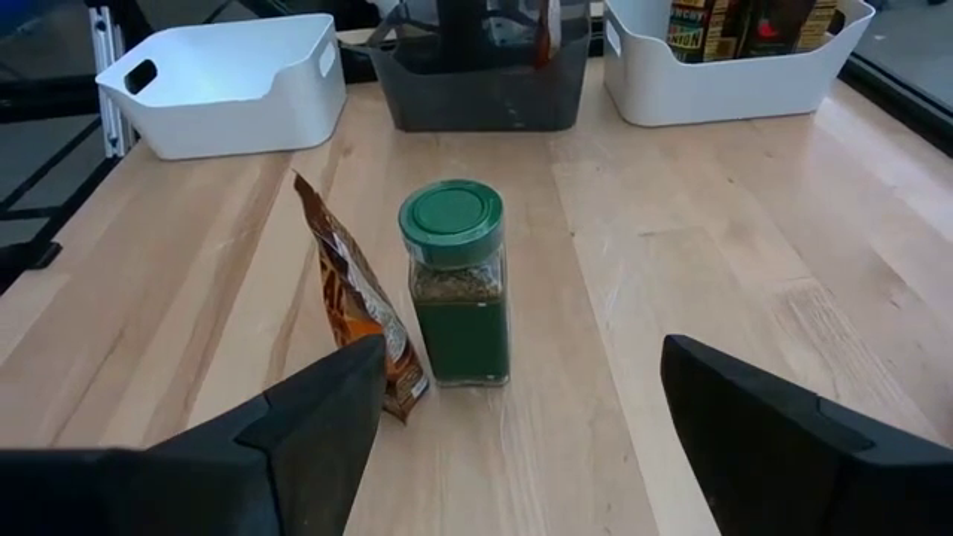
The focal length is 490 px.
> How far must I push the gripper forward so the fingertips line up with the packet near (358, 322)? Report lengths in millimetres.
~83 millimetres.
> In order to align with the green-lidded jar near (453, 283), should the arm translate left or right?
Left.
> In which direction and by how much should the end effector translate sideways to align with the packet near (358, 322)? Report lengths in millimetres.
60 millimetres to the left.
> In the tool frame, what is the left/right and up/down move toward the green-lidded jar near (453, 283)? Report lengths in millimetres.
22 millimetres to the left, 23 millimetres down.
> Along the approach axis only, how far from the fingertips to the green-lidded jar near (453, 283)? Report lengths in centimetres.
~9.6 centimetres.
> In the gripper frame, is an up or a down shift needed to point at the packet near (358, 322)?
Down.
